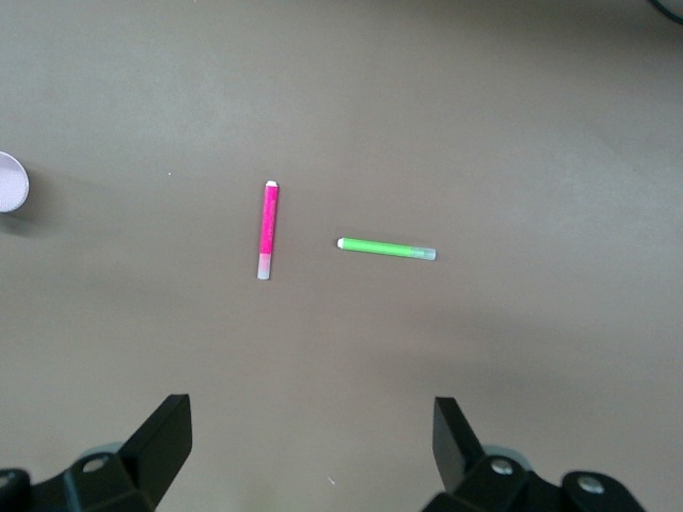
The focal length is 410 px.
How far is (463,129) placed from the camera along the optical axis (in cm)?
54.3

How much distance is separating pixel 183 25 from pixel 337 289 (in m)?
0.400

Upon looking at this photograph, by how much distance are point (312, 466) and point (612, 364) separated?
1.522 ft

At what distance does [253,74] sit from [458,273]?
15.02 inches

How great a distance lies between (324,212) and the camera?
56.1cm

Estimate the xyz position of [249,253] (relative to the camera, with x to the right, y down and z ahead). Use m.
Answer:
(-0.131, -0.006, 0.570)

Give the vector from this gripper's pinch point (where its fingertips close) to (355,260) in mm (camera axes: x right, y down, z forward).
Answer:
(27, -55, 407)

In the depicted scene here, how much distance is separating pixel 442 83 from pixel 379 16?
0.382 ft

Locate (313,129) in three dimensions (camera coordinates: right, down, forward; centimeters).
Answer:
(-4.1, -16.9, 54.4)

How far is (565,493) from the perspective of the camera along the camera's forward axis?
96mm

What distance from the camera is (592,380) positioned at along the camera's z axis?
1.946 ft

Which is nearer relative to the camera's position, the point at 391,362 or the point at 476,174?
the point at 476,174

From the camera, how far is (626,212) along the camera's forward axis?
55.8 centimetres

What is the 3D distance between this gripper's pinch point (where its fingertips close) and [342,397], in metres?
0.460

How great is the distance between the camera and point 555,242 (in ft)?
1.852

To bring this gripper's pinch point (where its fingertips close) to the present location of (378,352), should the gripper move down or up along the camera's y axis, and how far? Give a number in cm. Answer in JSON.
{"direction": "down", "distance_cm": 7.6}

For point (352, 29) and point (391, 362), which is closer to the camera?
point (352, 29)

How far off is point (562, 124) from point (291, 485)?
2.117 ft

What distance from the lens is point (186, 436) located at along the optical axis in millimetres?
147

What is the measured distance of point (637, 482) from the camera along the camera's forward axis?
61.6 cm

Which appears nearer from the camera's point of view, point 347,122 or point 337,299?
point 347,122

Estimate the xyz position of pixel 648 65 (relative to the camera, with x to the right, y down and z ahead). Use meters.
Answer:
(0.393, -0.249, 0.529)

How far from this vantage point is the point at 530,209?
1.832 ft

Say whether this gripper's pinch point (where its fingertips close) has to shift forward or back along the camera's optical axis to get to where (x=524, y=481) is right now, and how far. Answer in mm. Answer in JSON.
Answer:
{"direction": "back", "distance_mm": 64}

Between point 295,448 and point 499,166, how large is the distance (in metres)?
0.499
